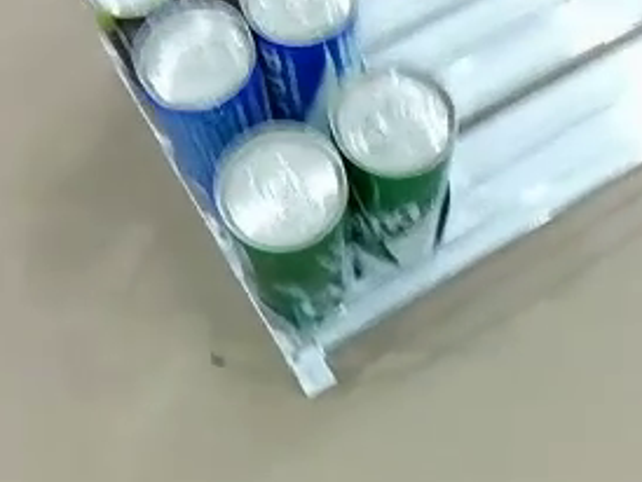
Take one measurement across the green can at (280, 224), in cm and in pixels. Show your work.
Real span ~ 4.7 cm
Endpoints: (223, 224), (343, 224)
Span in the image = 343 - 223 = 120 px
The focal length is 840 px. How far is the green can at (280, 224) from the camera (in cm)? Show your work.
Distance = focal length * real span / span in the image = 840 * 4.7 / 120 = 32.9 cm
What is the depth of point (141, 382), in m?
0.460
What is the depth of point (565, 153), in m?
0.472
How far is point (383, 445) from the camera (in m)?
0.441
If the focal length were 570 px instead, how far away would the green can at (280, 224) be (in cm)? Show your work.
Distance = focal length * real span / span in the image = 570 * 4.7 / 120 = 22.3 cm
